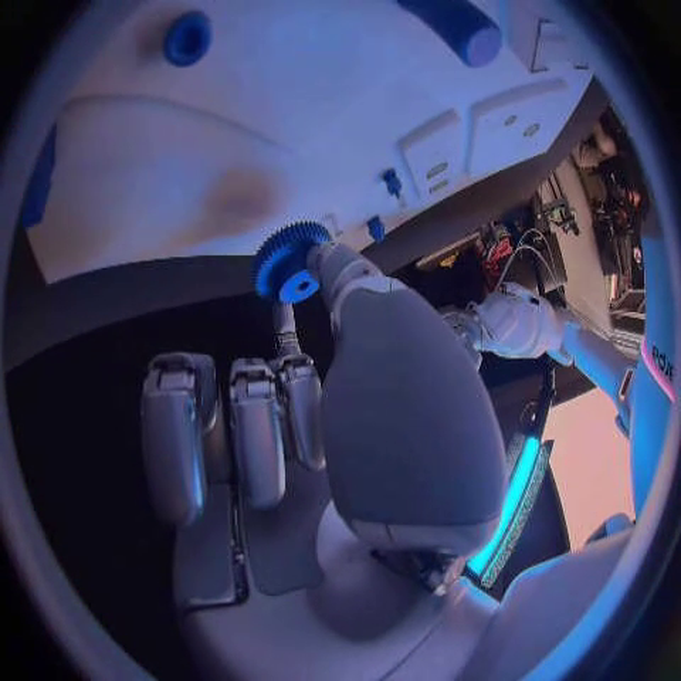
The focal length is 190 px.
camera distance difference the point at <192, 302> vs the point at <305, 136> ... 14.1 cm
depth to the point at <351, 138> ... 10.2 cm
true distance the point at <414, 151> to the point at <413, 136> ... 1.1 cm
nearer of the point at <219, 149> and the point at <183, 224> ... the point at <219, 149>
the point at <413, 136> depth estimate ... 11.1 cm
